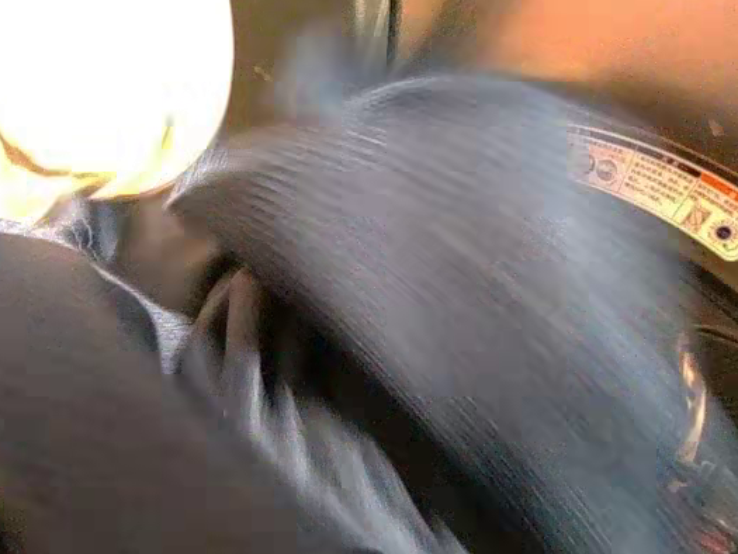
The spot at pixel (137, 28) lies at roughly 8 in from the camera.
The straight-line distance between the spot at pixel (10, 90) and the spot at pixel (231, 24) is 4 in.
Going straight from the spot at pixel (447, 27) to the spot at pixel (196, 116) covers 4 in.
